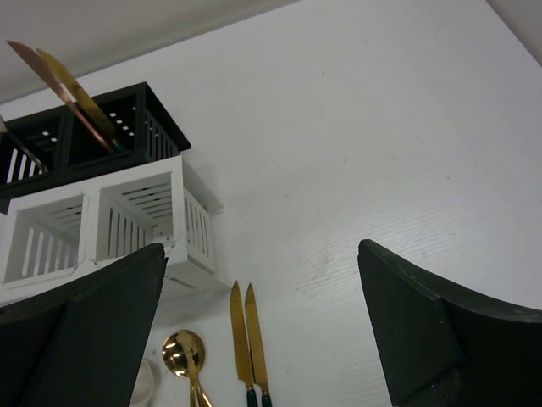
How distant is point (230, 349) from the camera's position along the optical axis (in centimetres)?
36.4

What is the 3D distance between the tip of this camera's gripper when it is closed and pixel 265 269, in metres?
0.249

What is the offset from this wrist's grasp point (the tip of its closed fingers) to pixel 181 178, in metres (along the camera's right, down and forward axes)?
(-0.079, -0.045, 0.160)

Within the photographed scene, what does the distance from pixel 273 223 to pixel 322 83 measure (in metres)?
0.224

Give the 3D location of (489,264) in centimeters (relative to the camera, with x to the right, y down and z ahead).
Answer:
(23.0, 6.1, 35.1)

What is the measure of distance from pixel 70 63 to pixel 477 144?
26.80 inches

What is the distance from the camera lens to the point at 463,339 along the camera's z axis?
66 millimetres

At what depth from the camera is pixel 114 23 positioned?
56.5 cm

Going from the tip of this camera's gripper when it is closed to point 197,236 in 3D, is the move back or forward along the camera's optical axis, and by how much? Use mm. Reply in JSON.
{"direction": "forward", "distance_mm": 186}

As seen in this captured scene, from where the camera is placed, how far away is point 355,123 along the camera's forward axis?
450 mm

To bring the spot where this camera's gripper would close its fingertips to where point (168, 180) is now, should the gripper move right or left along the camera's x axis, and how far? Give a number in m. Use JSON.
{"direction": "left", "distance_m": 0.096}

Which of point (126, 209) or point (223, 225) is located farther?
point (223, 225)

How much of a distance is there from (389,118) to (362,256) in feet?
1.150

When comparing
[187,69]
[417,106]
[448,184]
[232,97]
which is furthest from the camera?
[187,69]

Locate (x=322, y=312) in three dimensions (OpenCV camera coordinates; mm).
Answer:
(54, 115, 362)

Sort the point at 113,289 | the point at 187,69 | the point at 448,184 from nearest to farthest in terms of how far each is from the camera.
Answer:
the point at 113,289 → the point at 448,184 → the point at 187,69

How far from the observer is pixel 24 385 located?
0.218ft

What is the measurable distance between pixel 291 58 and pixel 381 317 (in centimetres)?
48.0

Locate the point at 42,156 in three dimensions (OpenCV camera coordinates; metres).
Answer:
(-0.277, -0.060, 0.399)

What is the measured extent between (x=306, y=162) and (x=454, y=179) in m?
0.179

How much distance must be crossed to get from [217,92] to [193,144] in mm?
96

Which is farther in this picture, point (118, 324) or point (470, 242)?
point (470, 242)

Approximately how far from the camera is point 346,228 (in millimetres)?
394

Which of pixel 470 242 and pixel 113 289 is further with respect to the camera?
pixel 470 242

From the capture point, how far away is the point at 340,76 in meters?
0.485

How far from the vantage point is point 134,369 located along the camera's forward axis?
11.5cm

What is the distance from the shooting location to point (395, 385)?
0.348 feet
